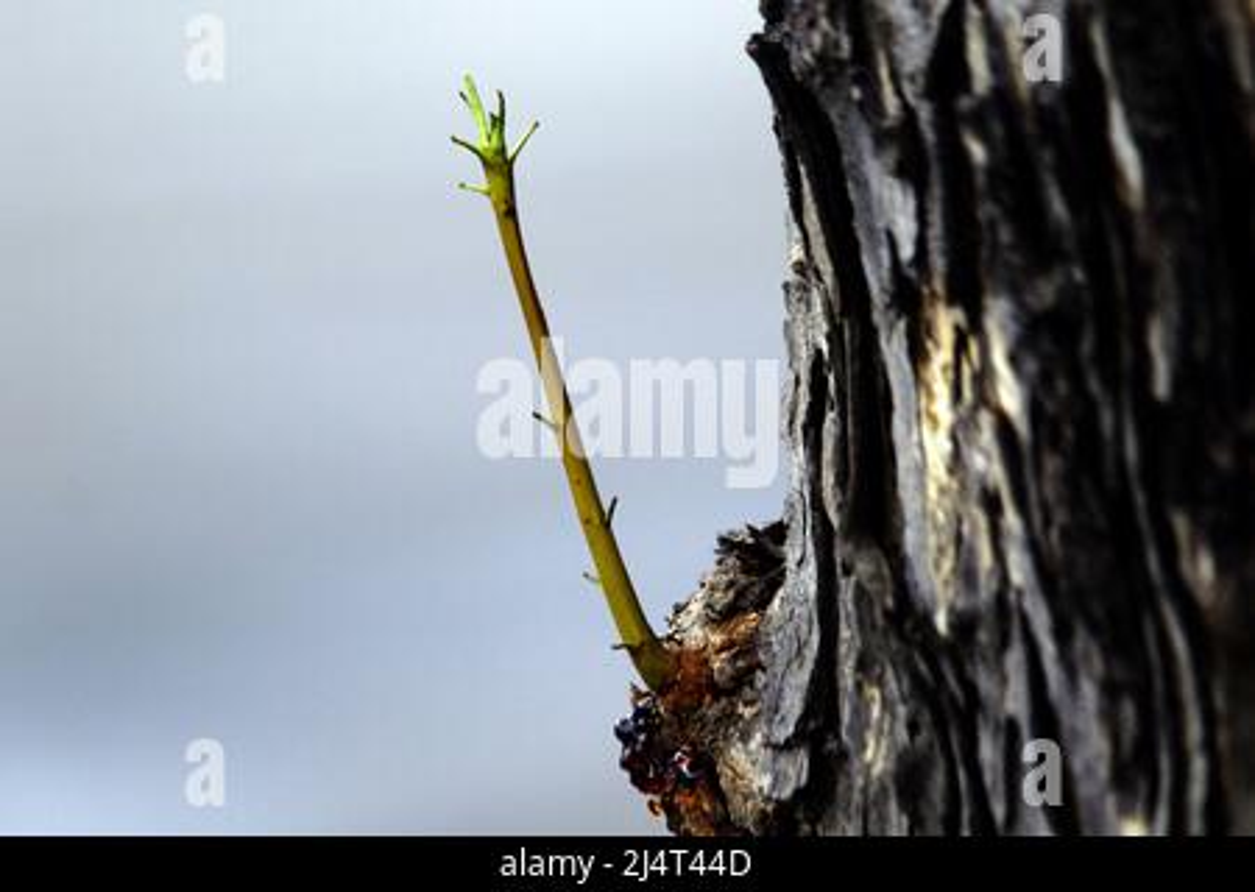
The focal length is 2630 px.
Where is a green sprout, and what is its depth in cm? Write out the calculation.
Pixel: (559, 400)
Edge pixels: (469, 82), (653, 689)
Size in the image = √((653 - 469)² + (689 - 82)²) = 634 px
Actual size ≈ 12.0 cm
Depth = focal length × actual size / size in the image = 2630 × 12.0 / 634 = 49.8 cm
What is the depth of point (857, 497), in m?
0.428
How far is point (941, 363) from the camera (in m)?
0.402
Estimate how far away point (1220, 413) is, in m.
0.372
